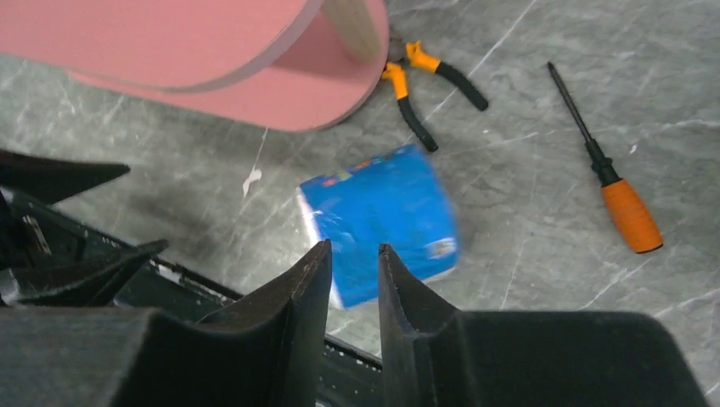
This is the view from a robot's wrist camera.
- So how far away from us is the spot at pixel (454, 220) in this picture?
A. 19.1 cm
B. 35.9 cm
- B. 35.9 cm
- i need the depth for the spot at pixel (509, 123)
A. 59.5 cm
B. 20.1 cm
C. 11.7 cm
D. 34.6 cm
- D. 34.6 cm
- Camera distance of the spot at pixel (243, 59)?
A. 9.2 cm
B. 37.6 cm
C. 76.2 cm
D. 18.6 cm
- D. 18.6 cm
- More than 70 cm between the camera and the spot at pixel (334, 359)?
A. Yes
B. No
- B. No
